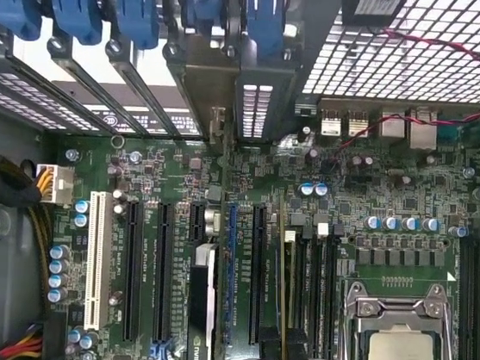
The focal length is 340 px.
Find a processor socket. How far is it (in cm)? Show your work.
Location: (398, 345)
Edge pixels: (339, 336), (451, 339)
Size in the image = √((451 − 339)² + (339 − 336)²) = 112 px
Real size ≈ 7.6 cm
Distance = focal length × real size / size in the image = 340 × 7.6 / 112 = 23.1 cm
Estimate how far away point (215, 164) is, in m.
0.23
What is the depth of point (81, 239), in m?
0.22
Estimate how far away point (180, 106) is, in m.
0.17
